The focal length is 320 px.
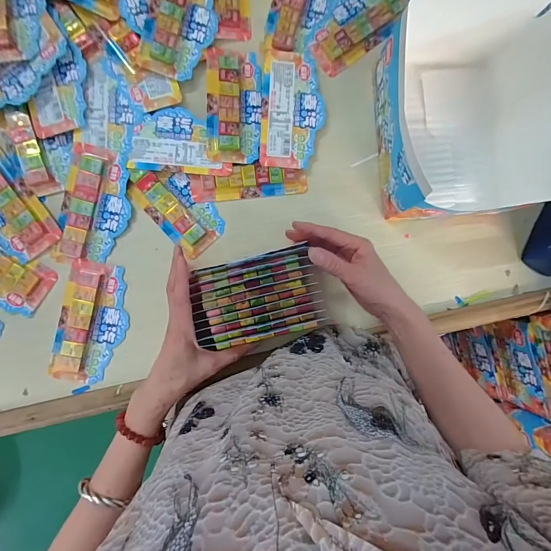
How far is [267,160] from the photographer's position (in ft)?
1.324

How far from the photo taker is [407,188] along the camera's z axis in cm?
35.4

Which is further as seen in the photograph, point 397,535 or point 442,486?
point 442,486

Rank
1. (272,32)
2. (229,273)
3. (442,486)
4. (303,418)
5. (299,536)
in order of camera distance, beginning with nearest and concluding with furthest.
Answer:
(299,536), (442,486), (303,418), (229,273), (272,32)

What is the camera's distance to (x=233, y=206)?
16.15 inches

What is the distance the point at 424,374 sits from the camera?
1.140 ft

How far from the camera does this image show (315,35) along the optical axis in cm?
41.7

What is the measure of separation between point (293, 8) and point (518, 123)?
1.026ft

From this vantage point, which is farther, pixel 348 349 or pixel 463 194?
pixel 463 194

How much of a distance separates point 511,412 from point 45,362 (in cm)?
69.1

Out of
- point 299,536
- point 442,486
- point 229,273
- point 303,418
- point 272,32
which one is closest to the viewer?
point 299,536

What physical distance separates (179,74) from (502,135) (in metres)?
0.412

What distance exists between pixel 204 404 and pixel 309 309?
155 millimetres

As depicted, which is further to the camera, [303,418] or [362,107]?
[362,107]

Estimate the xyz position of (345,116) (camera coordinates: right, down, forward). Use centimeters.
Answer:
(9.1, -20.7, 42.0)

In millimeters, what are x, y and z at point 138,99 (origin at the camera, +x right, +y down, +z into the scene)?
(-167, -214, 392)

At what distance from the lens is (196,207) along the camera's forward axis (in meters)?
0.407

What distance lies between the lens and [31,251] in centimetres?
38.6

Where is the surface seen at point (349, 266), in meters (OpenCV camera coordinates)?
(0.080, -0.010, 0.351)

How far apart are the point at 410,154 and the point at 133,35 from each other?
0.349 meters

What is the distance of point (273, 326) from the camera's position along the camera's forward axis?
1.234 feet

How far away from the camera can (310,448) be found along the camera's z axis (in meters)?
0.212

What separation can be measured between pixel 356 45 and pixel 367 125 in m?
0.104
